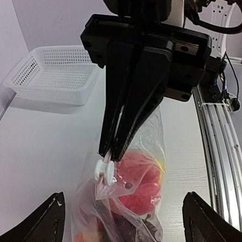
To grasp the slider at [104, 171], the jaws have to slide left.
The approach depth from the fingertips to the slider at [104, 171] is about 0.9 inches.
